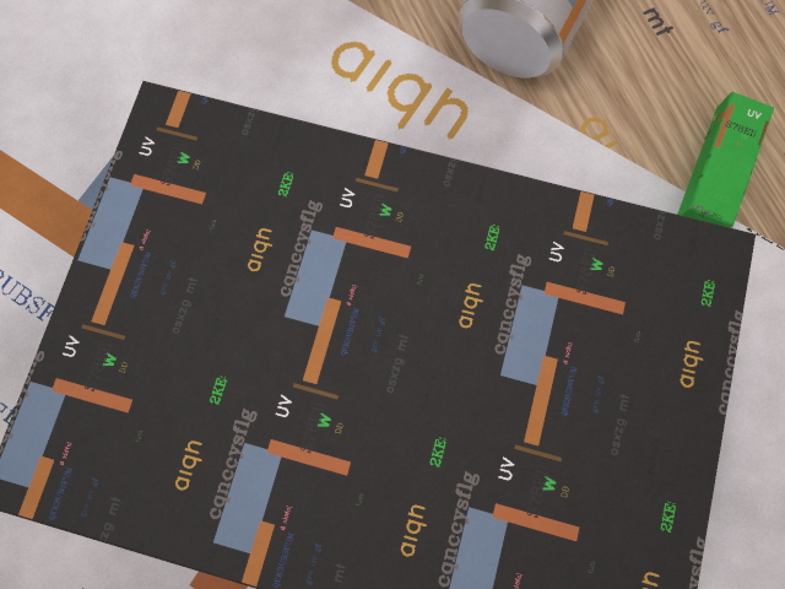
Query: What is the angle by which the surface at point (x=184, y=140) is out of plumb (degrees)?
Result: 90 degrees
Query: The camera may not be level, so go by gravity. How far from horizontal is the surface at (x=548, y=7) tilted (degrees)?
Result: 28 degrees
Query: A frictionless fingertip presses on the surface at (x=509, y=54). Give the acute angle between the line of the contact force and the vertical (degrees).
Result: 90 degrees
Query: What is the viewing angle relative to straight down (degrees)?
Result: 12 degrees
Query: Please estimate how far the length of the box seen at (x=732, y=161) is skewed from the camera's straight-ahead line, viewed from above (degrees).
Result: 26 degrees
